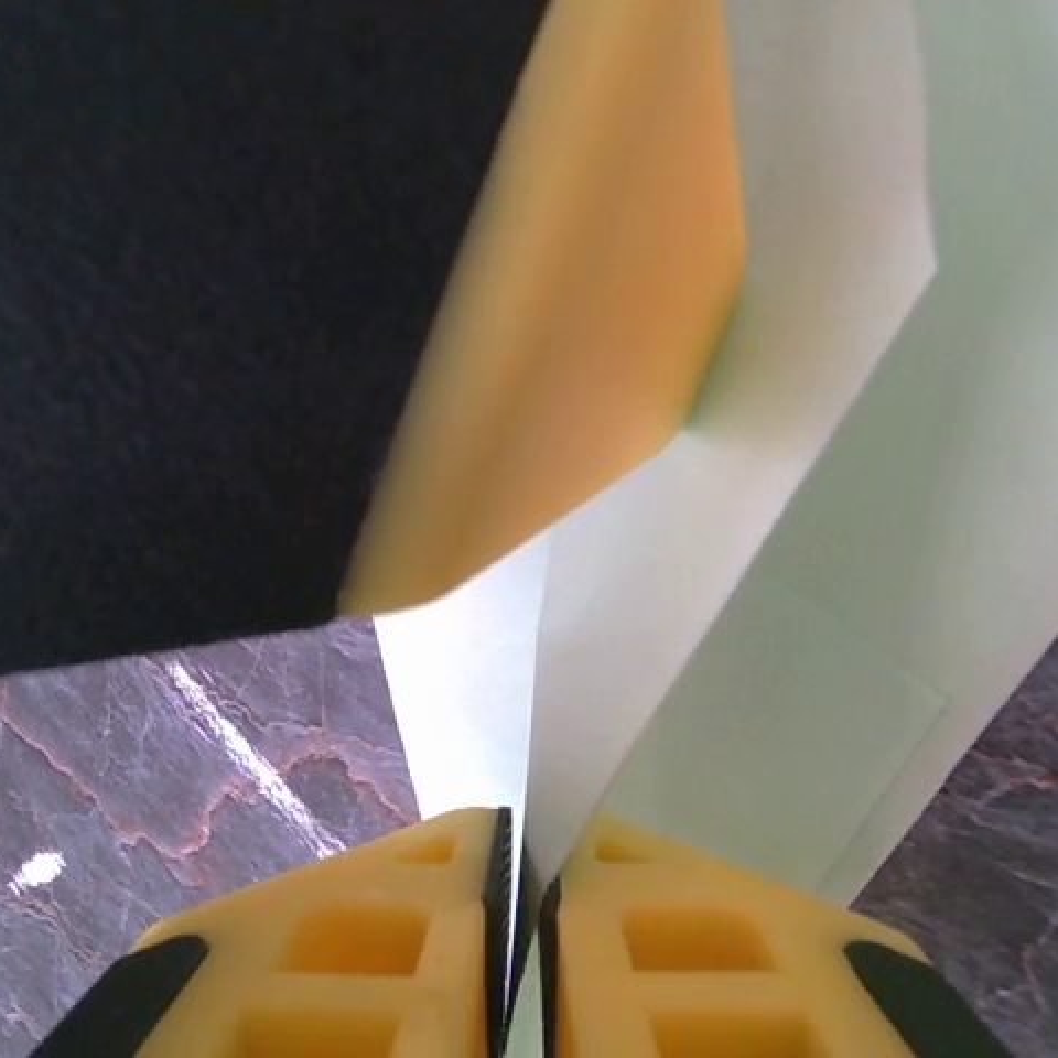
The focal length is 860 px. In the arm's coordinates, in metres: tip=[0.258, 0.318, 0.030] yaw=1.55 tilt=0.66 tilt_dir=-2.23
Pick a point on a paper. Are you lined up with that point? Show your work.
Paper: at (847, 508)
Spot straight below the gripper: (592, 799)
Gap right in the image ≈ 0.029 m
Gap up in the image ≈ 0.038 m
Image right, in the arm's axes = (cos(yaw), sin(yaw)) = (cos(1.55), sin(1.55)) = (0.021, 1.000)
Image up, in the arm's axes = (-sin(yaw), cos(yaw)) = (-1.000, 0.021)
Move = gap right × image right + gap up × image up = 0.029 × (0.021, 1.000) + 0.038 × (-1.000, 0.021) = (-0.037, 0.030) m
Goal = tip + move = (0.258, 0.318) + (-0.037, 0.030) = (0.221, 0.348) m
Distance to move = √((-0.037)² + 0.030²) = 0.048 m
Lined up (within 0.02 m)? 0.048 ≥ 0.02, so no
